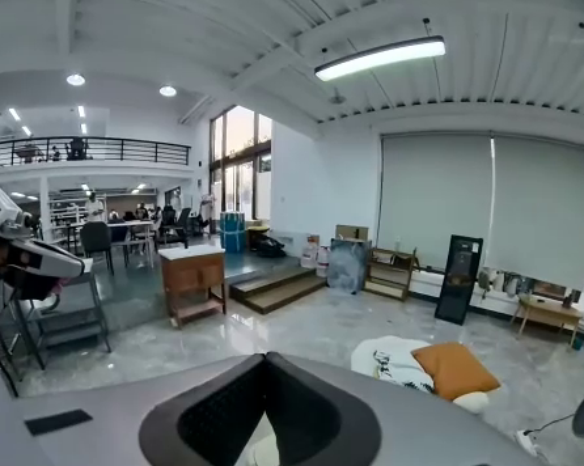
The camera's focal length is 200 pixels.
Question: Figure out whether the point at (305, 237) or the point at (402, 265) is nearer the camera.
Answer: the point at (402, 265)

Question: Estimate the real-world distance between the point at (263, 92) and the point at (402, 265).
Answer: ~3.18 metres

Question: I want to know how far the point at (216, 97) is from the camera.
Answer: ~2.24 metres

Question: i need the depth for the point at (122, 166)
Answer: ~5.26 metres

